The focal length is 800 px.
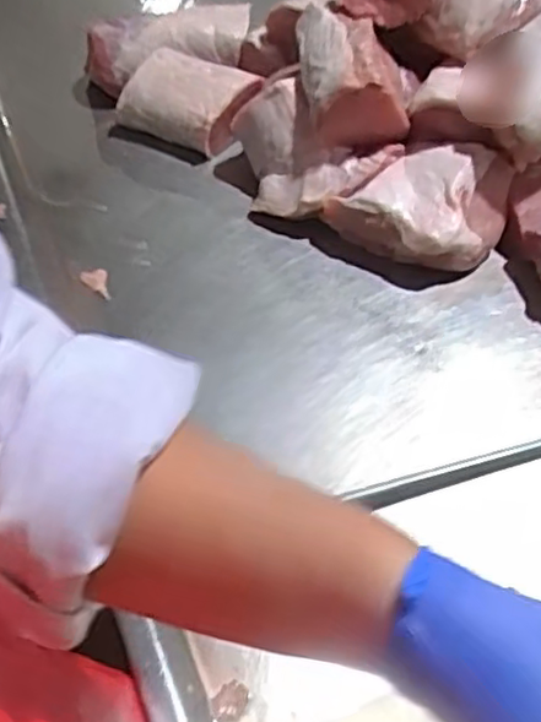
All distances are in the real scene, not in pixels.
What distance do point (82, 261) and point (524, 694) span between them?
2.411 ft

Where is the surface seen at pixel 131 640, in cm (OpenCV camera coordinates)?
(-10.0, 20.2, 56.3)

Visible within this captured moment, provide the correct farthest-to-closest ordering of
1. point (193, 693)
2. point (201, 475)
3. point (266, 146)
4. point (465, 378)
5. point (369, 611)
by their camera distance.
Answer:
point (266, 146) → point (465, 378) → point (193, 693) → point (201, 475) → point (369, 611)

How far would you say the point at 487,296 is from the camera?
0.81m

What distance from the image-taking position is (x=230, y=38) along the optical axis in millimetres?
1042

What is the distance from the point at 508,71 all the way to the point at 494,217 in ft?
0.44

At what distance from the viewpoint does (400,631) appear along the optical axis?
0.26 metres

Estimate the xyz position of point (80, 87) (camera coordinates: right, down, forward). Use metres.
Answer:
(-0.261, -0.373, 1.102)

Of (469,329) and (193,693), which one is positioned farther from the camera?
(469,329)

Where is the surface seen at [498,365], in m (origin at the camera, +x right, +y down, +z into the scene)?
(0.210, 0.005, 0.749)

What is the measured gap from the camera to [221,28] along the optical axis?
105.3cm

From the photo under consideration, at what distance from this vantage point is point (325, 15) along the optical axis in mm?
874

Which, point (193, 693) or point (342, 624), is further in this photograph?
point (193, 693)

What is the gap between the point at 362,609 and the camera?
270 millimetres

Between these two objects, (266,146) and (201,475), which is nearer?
(201,475)

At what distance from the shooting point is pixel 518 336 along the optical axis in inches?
30.31

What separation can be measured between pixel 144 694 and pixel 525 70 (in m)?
0.63

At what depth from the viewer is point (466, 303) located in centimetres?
80.2

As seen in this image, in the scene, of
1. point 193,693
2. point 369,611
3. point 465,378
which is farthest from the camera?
point 465,378

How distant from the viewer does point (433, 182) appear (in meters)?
0.81

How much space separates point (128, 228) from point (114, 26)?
1.047ft

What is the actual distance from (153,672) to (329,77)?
0.59 metres

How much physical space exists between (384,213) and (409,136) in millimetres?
93
